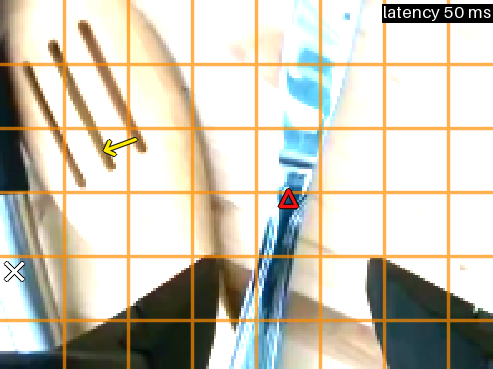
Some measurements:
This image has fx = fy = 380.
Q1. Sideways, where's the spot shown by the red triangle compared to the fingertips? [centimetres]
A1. Left by 0.4 cm.

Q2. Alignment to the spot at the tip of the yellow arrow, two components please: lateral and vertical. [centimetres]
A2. Left by 6.2 cm, up by 3.3 cm.

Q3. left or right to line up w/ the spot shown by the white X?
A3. Left.

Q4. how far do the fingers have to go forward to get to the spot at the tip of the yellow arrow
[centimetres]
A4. 2.5 cm.

